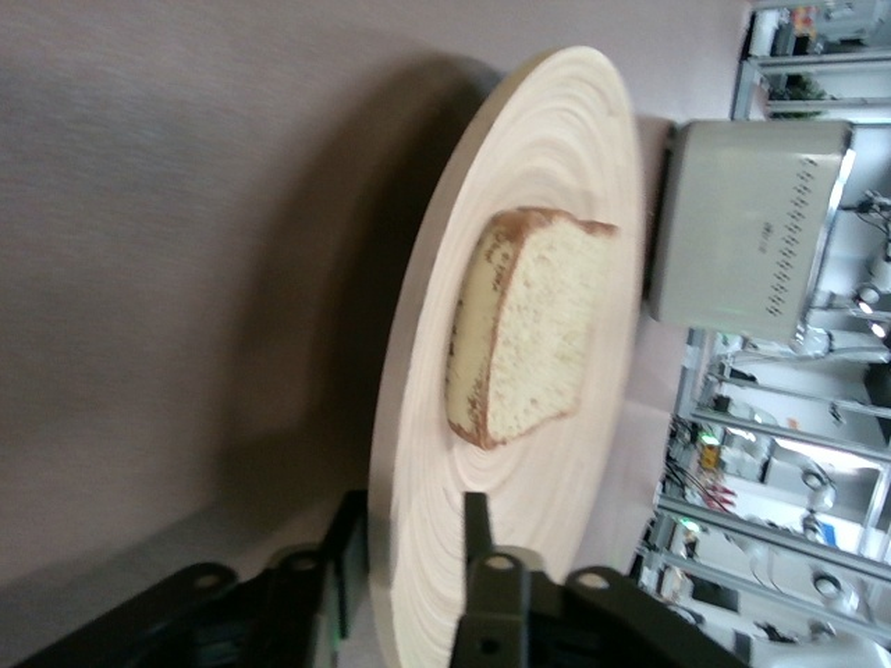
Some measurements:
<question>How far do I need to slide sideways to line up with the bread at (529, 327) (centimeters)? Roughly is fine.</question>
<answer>5 cm right</answer>
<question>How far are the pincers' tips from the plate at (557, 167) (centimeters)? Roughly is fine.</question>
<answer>About 18 cm</answer>
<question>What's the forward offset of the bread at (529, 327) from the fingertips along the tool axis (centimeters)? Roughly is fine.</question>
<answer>About 9 cm</answer>
